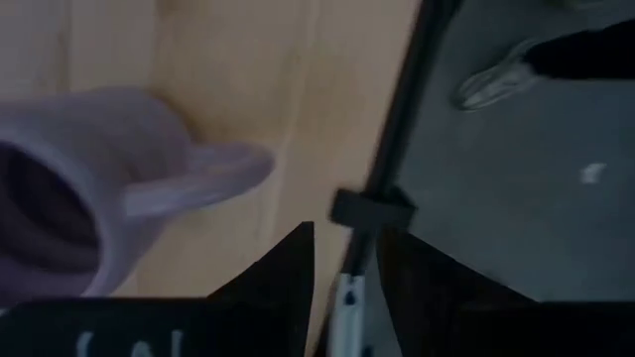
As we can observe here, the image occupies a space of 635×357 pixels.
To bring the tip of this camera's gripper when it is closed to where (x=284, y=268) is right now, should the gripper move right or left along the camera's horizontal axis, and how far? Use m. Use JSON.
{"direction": "left", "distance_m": 0.018}

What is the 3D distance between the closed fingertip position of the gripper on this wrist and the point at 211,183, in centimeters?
6.3

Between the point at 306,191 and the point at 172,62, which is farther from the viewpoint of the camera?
the point at 306,191

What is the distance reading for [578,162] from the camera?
117.8 cm

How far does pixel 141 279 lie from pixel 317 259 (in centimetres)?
13.7

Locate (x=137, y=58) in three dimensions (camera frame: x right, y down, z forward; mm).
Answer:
(-111, -75, 194)

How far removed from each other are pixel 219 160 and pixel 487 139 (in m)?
1.15

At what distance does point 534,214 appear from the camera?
1.24 meters

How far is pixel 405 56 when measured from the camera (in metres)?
0.21

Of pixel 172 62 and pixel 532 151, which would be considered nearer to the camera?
pixel 172 62

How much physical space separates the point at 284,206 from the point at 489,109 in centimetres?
107.3

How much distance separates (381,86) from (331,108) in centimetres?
3.6

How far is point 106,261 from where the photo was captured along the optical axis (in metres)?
0.12

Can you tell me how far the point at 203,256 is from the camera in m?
0.24

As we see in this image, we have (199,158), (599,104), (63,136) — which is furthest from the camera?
(599,104)

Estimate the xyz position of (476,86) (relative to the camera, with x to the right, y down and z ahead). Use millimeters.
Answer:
(498, -300, 1010)

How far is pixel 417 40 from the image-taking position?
0.679 feet

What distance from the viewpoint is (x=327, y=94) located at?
213mm

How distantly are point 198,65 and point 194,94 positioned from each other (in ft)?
0.06

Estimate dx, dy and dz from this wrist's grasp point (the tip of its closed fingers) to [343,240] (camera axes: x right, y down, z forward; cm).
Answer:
(0.9, 2.7, 14.3)

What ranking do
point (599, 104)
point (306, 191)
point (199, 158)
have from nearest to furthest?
point (199, 158), point (306, 191), point (599, 104)

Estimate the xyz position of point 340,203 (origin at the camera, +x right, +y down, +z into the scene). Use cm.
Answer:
(1.6, 1.6, 23.6)

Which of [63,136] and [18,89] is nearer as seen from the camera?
[63,136]

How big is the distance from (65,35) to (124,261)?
14.8cm

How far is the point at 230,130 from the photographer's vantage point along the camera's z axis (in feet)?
0.70

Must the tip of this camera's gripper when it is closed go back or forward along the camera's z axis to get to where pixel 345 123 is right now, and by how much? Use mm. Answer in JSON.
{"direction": "forward", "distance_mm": 112}

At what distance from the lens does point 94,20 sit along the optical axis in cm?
18.5
